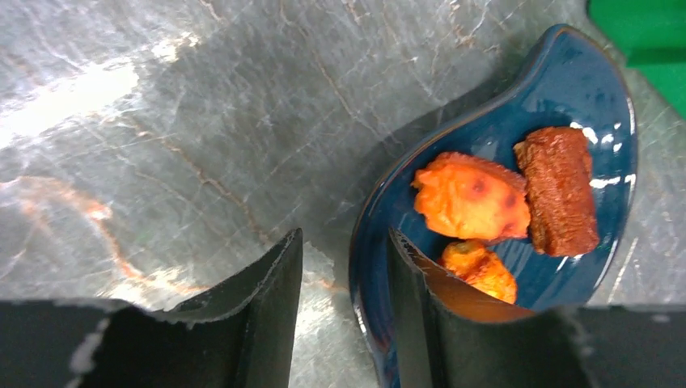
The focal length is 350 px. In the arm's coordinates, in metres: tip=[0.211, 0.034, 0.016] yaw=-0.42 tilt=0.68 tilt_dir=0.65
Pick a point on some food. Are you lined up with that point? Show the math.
Food: at (553, 157)
Going straight down, the gripper lands at: (343, 240)
Gap right in the picture ≈ 0.101 m
Gap up in the picture ≈ 0.032 m
Picture right, in the arm's axes = (cos(yaw), sin(yaw)) = (cos(-0.42), sin(-0.42)) = (0.913, -0.408)
Picture up, in the arm's axes = (-sin(yaw), cos(yaw)) = (0.408, 0.913)
Move = gap right × picture right + gap up × picture up = 0.101 × (0.913, -0.408) + 0.032 × (0.408, 0.913) = (0.105, -0.012) m
Target = tip + move = (0.211, 0.034) + (0.105, -0.012) = (0.316, 0.022) m
Distance to move = √(0.105² + (-0.012)²) = 0.106 m
Lined up (within 0.02 m)? 0.106 ≥ 0.02, so no
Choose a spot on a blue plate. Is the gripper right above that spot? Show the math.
Blue plate: at (568, 90)
Going straight down, the gripper lands at: (343, 240)
Gap right in the picture ≈ 0.107 m
Gap up in the picture ≈ 0.062 m
Picture right, in the arm's axes = (cos(yaw), sin(yaw)) = (cos(-0.42), sin(-0.42)) = (0.913, -0.408)
Picture up, in the arm's axes = (-sin(yaw), cos(yaw)) = (0.408, 0.913)
Move = gap right × picture right + gap up × picture up = 0.107 × (0.913, -0.408) + 0.062 × (0.408, 0.913) = (0.123, 0.013) m
Target = tip + move = (0.211, 0.034) + (0.123, 0.013) = (0.334, 0.047) m
Distance to move = √(0.123² + 0.013²) = 0.124 m
Lined up (within 0.02 m)? 0.124 ≥ 0.02, so no
